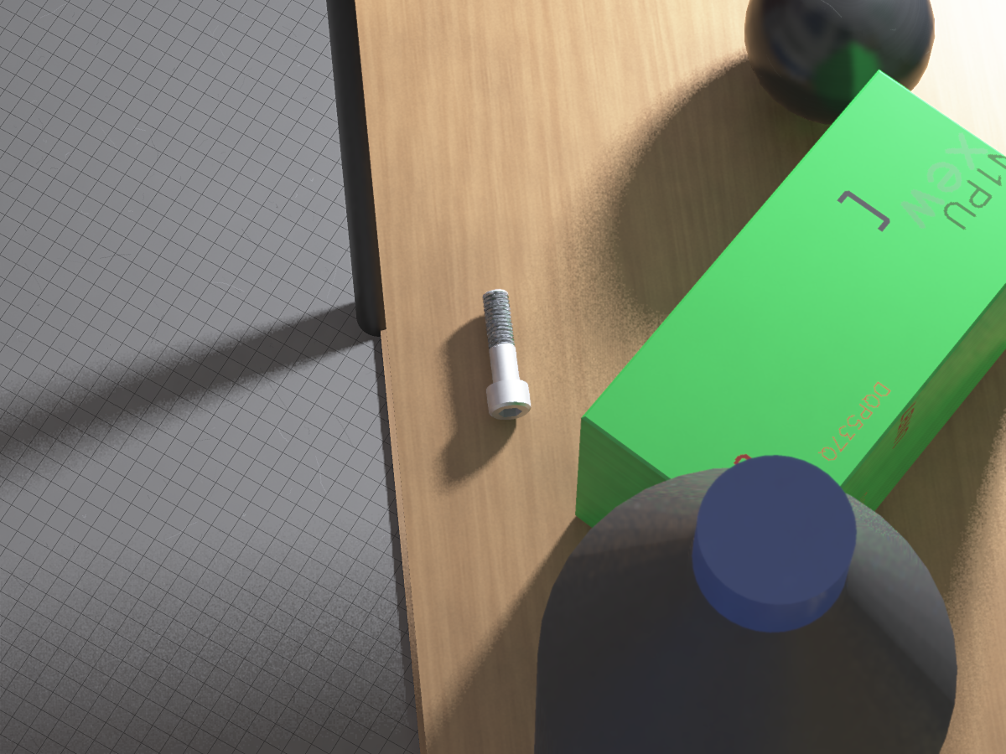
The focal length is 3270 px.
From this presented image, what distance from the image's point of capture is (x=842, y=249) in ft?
2.95

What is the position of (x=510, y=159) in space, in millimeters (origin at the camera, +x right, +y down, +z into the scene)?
(2, -66, 994)

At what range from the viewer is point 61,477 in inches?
50.57

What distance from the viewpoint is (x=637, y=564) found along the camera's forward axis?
65.9 centimetres

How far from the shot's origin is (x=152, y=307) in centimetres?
131.4

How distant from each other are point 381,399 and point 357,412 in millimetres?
11

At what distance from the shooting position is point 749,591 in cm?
60.9

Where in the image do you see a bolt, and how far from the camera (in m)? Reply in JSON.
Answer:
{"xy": [503, 360], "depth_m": 0.956}

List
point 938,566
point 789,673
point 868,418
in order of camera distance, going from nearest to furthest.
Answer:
point 789,673
point 868,418
point 938,566

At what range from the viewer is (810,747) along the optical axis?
64.9 cm

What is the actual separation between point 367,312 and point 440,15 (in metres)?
0.29

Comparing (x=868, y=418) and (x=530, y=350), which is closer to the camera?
(x=868, y=418)

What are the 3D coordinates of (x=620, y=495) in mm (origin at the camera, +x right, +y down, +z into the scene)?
(33, 33, 907)

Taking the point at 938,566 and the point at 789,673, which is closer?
the point at 789,673

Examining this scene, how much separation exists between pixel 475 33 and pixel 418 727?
0.33 metres

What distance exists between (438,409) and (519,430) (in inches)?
0.97

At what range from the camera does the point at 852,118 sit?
915mm

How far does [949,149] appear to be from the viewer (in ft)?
2.99
